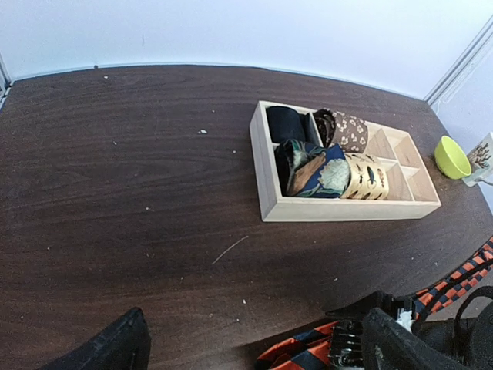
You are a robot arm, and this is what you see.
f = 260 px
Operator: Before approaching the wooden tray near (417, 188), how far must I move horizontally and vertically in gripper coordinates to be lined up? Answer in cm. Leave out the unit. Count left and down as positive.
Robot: -29.5, 7.4
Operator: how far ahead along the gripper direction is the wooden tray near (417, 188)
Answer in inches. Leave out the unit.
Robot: 12.5
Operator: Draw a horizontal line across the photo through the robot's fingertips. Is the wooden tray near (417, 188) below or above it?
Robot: above
